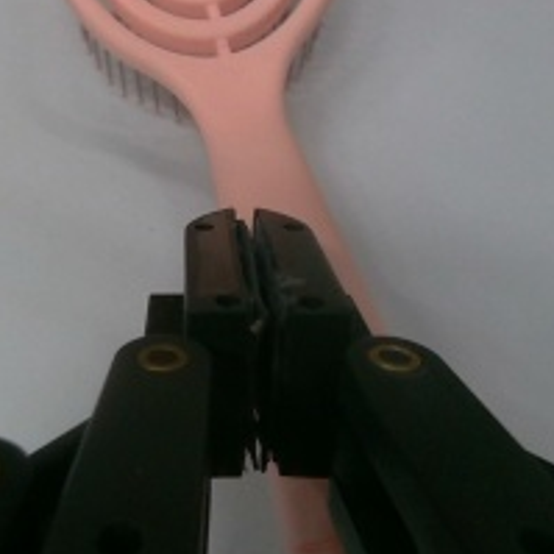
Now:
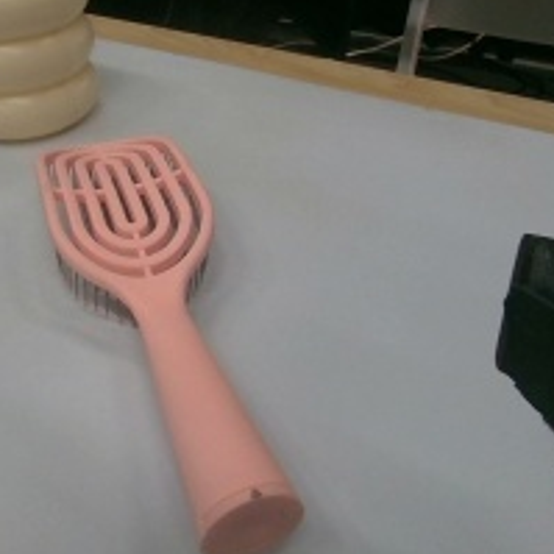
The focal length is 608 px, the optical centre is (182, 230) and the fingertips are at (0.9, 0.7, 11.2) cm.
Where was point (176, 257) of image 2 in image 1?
[273, 19]
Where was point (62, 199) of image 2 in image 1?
out of view
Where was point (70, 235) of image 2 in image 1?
out of view
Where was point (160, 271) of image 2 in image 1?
[243, 45]
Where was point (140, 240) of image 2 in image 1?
out of view
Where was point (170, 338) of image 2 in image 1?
[252, 161]
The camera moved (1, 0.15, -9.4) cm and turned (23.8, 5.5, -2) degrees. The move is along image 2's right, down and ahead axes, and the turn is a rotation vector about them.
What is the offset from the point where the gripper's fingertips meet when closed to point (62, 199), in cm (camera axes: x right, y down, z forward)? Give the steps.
In image 1: out of view, so can't triangulate
Depth by eye ≈ 27.5 cm
Right of the camera = (x − centre x) × depth / focal length = (62 − 182) × 27.5 / 608 = -5.4 cm
Down from the camera = (y − centre y) × depth / focal length = (199 − 230) × 27.5 / 608 = -1.4 cm
Offset = (right, down, depth) − fingertips = (-5.4, -1.4, 27.5) − (0.9, 0.7, 11.2) = (-6.3, -2.1, 16.3) cm
If I closed now, would that point be between the fingertips? no
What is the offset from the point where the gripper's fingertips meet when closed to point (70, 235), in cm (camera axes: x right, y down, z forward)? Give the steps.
In image 1: out of view, so can't triangulate
Depth by eye ≈ 25.7 cm
Right of the camera = (x − centre x) × depth / focal length = (70 − 182) × 25.7 / 608 = -4.7 cm
Down from the camera = (y − centre y) × depth / focal length = (235 − 230) × 25.7 / 608 = 0.2 cm
Offset = (right, down, depth) − fingertips = (-4.7, 0.2, 25.7) − (0.9, 0.7, 11.2) = (-5.6, -0.5, 14.5) cm
If I closed now, would that point be between the fingertips? no
